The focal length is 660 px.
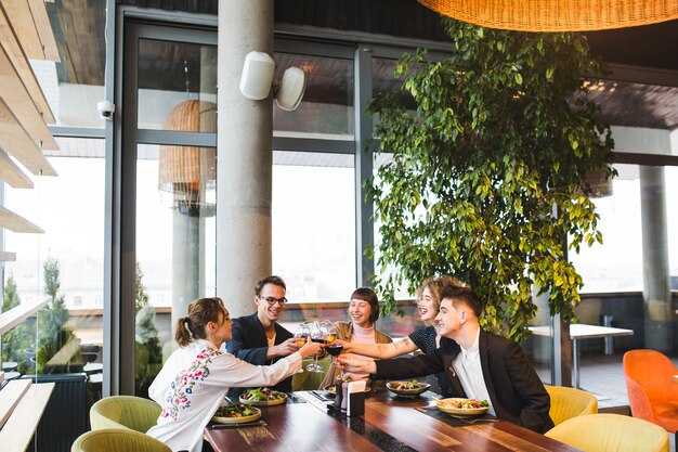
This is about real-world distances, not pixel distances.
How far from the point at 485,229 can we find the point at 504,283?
1.44 feet

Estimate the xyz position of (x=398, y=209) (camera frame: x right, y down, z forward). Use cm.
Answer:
(44, -12, 485)

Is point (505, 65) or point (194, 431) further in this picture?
point (505, 65)

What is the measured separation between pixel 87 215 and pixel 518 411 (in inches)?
132

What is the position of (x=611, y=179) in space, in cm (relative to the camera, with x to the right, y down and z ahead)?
(264, -45, 638)

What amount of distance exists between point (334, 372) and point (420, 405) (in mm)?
940

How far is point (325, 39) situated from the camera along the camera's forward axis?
5508 millimetres

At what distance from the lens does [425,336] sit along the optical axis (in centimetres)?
401

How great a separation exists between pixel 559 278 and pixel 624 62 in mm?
2872

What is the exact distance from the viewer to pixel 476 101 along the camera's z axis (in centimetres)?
451

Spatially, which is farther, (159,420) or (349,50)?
(349,50)

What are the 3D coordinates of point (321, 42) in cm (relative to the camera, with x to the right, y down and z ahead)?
(-15, -154, 555)

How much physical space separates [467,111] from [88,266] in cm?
300

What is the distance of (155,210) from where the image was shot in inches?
197

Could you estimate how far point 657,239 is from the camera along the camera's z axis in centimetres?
649

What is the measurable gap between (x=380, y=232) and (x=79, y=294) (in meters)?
2.26

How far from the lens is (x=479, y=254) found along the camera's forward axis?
14.7 feet

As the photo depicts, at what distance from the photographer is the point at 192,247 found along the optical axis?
5125 mm

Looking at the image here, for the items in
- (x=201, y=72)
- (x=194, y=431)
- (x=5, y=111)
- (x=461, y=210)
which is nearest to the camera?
(x=5, y=111)

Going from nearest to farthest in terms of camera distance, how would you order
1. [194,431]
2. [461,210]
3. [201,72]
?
1. [194,431]
2. [461,210]
3. [201,72]

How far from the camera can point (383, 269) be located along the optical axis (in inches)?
194

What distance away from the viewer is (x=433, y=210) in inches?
181
